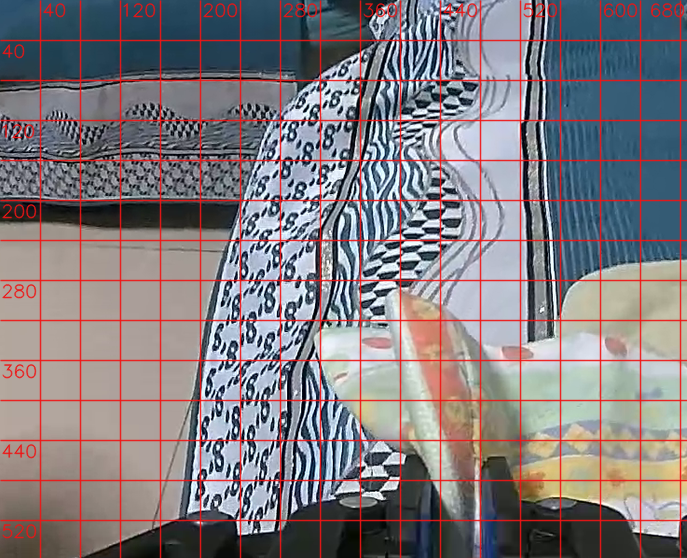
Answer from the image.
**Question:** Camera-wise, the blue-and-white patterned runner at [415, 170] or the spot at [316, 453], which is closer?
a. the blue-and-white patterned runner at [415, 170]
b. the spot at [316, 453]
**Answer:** b

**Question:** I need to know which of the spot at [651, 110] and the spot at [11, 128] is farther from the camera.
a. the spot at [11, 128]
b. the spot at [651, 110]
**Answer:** a

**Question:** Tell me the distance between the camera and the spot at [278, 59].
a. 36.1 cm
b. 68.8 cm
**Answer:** b

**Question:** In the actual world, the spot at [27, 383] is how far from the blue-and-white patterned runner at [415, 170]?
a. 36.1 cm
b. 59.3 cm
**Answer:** b

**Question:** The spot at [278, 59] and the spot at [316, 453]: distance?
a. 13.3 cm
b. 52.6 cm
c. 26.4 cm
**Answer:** b

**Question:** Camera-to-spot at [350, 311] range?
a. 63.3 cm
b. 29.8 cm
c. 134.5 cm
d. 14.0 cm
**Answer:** b

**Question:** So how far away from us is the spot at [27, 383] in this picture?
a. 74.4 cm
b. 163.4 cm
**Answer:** a

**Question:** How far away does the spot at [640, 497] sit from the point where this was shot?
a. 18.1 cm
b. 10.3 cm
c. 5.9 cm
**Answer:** a

